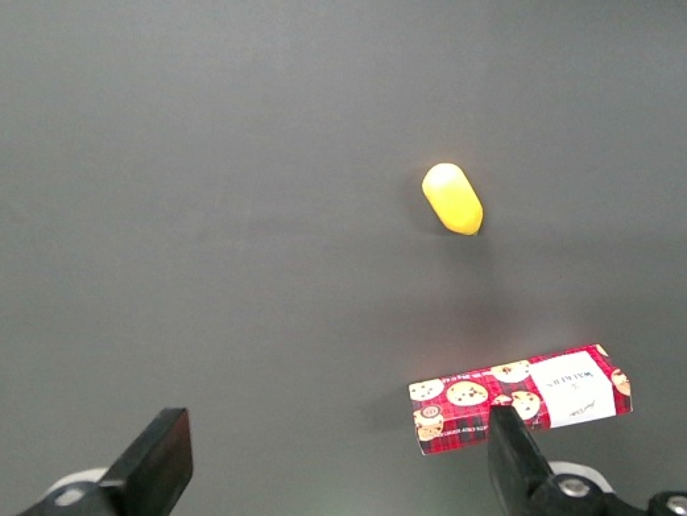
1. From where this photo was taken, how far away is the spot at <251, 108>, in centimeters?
55.7 cm.
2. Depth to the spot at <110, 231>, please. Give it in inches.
23.6 in.
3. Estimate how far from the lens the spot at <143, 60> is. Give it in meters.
0.550 m.
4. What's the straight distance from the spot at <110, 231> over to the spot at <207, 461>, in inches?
12.8 in.
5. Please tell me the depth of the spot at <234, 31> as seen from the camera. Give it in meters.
0.537 m.
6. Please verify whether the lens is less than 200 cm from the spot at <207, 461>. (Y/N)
Y.
